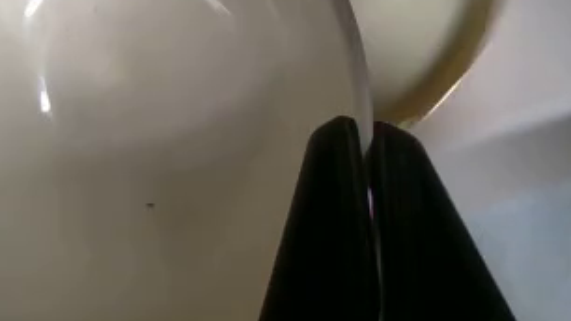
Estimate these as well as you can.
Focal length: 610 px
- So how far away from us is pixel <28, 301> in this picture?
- 17.3 cm
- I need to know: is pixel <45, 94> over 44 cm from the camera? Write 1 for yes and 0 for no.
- 0
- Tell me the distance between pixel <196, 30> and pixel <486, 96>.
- 11.9 cm
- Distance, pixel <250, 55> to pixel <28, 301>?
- 9.1 cm
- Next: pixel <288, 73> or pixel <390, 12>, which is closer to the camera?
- Pixel <288, 73>
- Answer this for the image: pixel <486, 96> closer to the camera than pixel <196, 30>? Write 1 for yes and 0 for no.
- 0
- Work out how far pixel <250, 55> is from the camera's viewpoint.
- 17.1 cm
